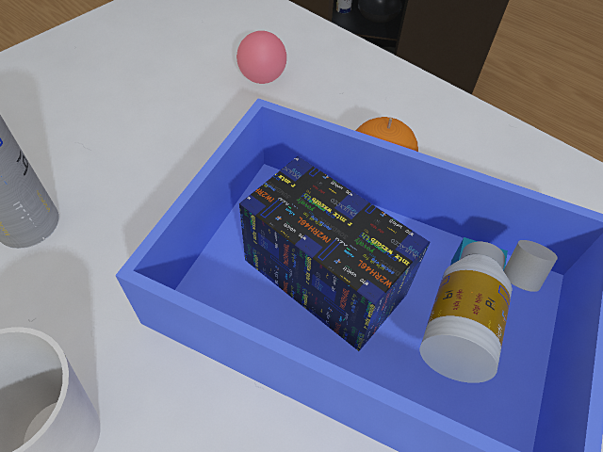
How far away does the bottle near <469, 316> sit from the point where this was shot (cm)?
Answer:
Roughly 29.8 cm.
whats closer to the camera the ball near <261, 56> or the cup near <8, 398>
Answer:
The cup, by the look of it.
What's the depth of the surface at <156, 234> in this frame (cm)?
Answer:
Around 33.7 cm.
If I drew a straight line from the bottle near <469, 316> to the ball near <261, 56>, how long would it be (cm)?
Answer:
The distance is about 34.8 cm.
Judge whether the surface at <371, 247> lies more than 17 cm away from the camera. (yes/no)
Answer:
Yes.
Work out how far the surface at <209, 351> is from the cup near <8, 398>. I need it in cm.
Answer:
About 13.0 cm.
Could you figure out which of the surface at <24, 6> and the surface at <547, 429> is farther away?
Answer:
The surface at <24, 6> lies farther out.
